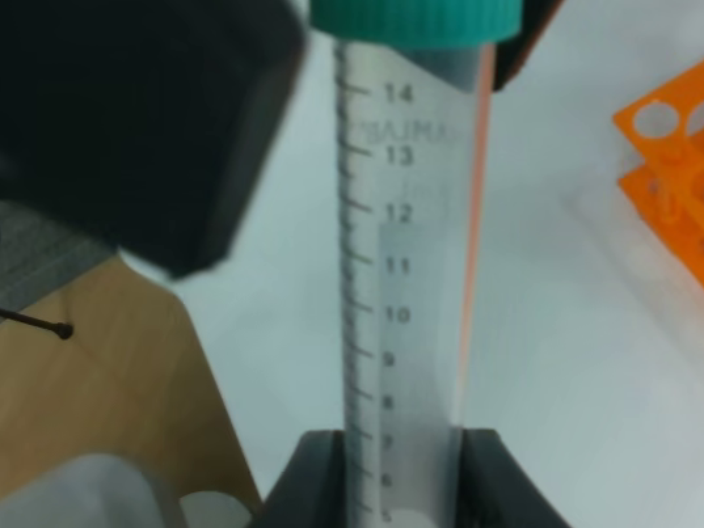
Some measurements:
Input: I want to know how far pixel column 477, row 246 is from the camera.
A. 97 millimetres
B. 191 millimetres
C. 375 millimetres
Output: C
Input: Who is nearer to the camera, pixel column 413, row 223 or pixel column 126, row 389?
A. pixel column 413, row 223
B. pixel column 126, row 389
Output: A
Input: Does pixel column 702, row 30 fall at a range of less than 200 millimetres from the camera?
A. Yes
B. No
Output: B
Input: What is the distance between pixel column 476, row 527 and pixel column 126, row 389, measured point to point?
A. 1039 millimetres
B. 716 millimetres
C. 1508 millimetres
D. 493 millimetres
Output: C
